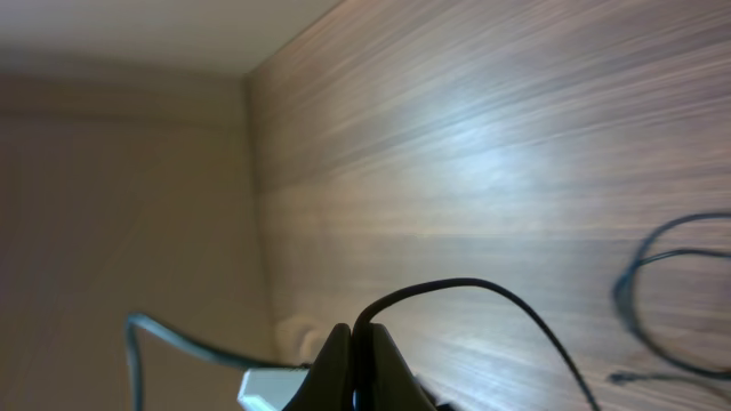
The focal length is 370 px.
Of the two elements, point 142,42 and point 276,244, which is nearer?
point 142,42

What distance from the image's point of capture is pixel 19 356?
613 mm

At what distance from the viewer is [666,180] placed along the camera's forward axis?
31.5 cm

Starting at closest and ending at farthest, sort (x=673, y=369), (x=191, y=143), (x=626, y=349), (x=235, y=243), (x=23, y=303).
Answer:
(x=673, y=369)
(x=626, y=349)
(x=23, y=303)
(x=191, y=143)
(x=235, y=243)

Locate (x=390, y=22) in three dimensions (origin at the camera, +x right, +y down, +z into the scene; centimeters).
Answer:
(4.1, -26.1, 52.7)

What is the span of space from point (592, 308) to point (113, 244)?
0.78 metres

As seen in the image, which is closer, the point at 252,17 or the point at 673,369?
the point at 673,369

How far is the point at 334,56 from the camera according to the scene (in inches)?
24.62

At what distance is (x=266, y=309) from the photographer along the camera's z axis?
2.926 ft

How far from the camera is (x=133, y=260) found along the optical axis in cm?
72.1

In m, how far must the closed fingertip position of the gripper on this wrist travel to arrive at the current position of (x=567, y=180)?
0.35

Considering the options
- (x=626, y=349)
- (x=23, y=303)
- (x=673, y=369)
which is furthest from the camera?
(x=23, y=303)

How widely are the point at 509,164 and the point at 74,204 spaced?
739 millimetres

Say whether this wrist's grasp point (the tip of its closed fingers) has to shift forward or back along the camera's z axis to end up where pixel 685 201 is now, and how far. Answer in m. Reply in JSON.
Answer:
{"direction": "forward", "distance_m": 0.212}

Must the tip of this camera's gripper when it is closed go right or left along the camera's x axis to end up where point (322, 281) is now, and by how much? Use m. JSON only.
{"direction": "left", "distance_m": 0.075}

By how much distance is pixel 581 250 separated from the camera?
0.37m

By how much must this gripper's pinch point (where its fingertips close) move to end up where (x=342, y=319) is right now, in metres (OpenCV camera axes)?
(-0.036, 0.177, 0.591)

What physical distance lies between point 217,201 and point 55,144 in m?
0.30

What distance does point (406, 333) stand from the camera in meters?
0.57

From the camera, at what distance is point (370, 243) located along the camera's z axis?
0.61m

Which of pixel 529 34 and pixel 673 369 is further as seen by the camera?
pixel 529 34

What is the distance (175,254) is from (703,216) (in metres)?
0.82

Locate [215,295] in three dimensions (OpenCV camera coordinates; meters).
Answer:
(-0.323, 0.199, 0.814)

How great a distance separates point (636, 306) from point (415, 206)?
0.28 metres

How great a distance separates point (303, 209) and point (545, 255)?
46.9 cm

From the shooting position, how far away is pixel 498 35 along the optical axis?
1.352 ft

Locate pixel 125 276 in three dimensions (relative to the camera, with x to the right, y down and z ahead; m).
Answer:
(-0.458, 0.139, 0.711)
